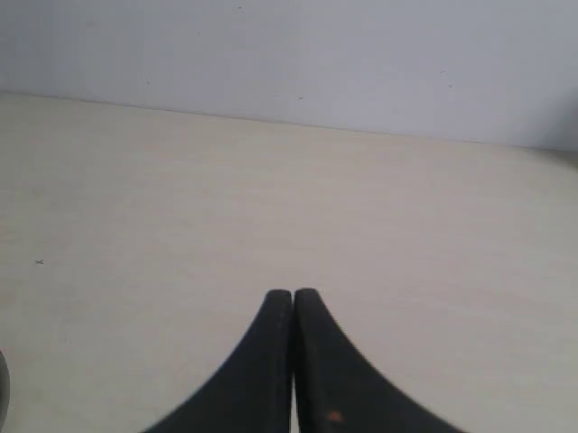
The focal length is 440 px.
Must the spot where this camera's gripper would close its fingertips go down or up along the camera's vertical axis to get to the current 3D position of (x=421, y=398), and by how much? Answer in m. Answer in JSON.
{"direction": "down", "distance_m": 0.100}

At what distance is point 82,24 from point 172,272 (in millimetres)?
473

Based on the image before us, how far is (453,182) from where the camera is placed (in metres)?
0.55

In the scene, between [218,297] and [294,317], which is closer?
[294,317]

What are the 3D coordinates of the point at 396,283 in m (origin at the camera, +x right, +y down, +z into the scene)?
(0.096, 0.075, 0.391)

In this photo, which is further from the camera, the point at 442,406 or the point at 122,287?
the point at 122,287

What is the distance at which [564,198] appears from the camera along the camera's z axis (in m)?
0.54

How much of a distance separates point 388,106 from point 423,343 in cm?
39.7

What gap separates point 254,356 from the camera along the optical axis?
8.3cm

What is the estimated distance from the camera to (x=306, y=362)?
83mm

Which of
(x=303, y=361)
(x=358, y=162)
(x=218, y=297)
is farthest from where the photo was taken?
(x=358, y=162)

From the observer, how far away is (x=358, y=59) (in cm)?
62.2

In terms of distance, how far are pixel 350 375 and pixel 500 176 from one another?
0.57m

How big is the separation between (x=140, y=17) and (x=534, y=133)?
587 mm

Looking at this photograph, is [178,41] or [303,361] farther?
[178,41]

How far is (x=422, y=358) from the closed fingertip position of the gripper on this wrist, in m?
0.24

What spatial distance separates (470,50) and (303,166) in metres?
0.27

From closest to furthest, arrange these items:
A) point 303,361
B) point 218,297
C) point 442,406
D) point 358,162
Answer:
point 303,361, point 442,406, point 218,297, point 358,162

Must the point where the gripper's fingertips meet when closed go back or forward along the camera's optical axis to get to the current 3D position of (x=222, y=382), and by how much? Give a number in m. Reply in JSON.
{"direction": "back", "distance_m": 0.046}

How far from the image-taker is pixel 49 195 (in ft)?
1.56

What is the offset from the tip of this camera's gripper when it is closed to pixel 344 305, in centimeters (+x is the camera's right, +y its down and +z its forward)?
(4.5, 5.4, 24.5)

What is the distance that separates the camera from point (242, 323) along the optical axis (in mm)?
347

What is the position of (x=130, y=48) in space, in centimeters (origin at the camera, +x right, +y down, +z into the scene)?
(-23.7, -22.6, 67.5)

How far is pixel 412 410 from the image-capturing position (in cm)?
6.6

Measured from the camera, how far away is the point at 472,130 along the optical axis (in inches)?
25.52

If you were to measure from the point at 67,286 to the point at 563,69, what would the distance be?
2.075ft

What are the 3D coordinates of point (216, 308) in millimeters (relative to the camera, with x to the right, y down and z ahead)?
(-57, 88, 358)
